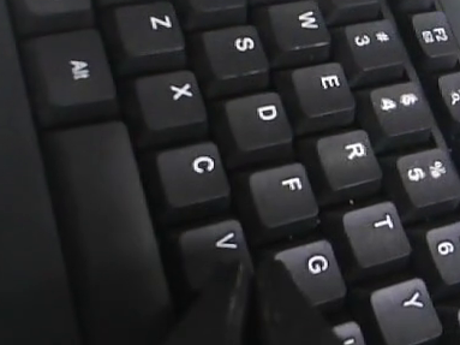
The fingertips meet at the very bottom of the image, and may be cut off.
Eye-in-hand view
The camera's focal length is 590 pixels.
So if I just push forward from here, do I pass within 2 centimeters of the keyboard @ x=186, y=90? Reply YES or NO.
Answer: NO.
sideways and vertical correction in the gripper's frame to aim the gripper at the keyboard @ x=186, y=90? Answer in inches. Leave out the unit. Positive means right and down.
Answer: -0.6, -1.7
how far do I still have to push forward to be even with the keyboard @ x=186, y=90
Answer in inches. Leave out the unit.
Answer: 1.5
